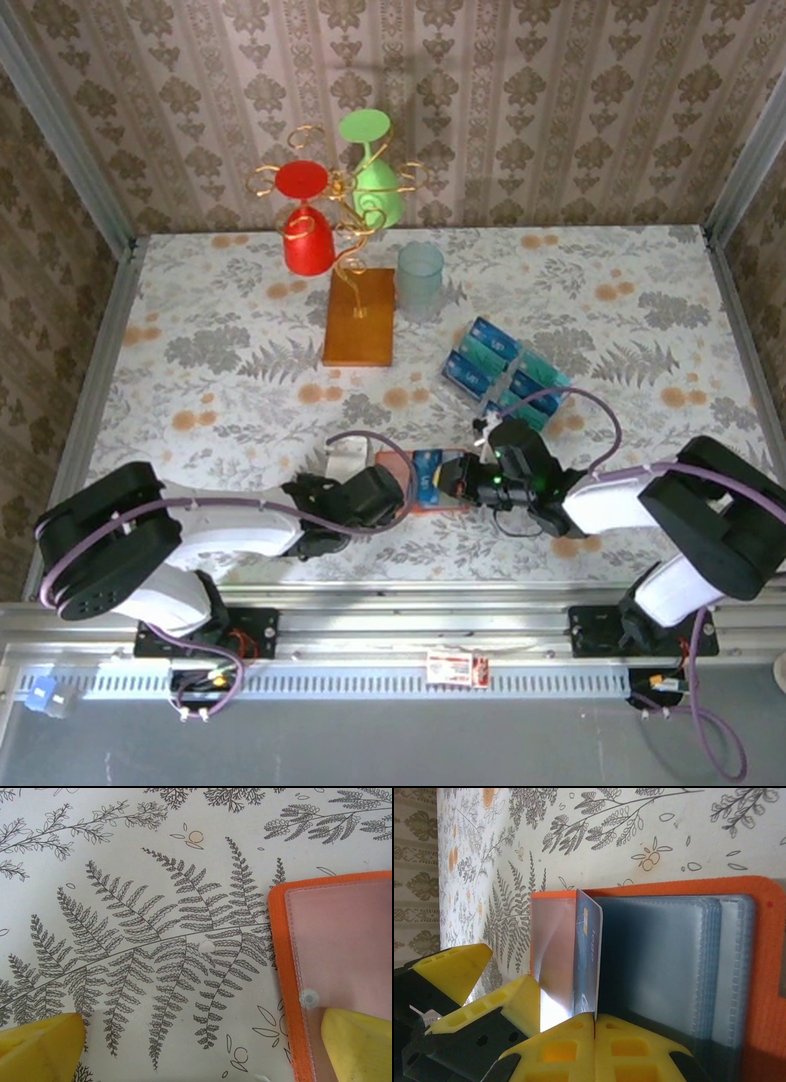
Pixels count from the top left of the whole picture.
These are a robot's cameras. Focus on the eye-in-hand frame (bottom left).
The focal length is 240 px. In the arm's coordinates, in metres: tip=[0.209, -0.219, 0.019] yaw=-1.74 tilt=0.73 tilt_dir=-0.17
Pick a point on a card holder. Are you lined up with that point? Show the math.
Card holder: pixel (343, 953)
Going straight down, the gripper lands at: (202, 1021)
Gap right in the image ≈ 0.063 m
Gap up in the image ≈ 0.028 m
Image right, in the arm's axes = (cos(yaw), sin(yaw)) = (cos(-1.74), sin(-1.74)) = (-0.168, -0.986)
Image up, in the arm's axes = (-sin(yaw), cos(yaw)) = (0.986, -0.168)
Move = gap right × image right + gap up × image up = 0.063 × (-0.168, -0.986) + 0.028 × (0.986, -0.168) = (0.017, -0.067) m
Target = tip + move = (0.209, -0.219) + (0.017, -0.067) = (0.226, -0.286) m
Distance to move = √(0.017² + (-0.067)²) = 0.069 m
Lined up (within 0.02 m)? 0.069 ≥ 0.02, so no
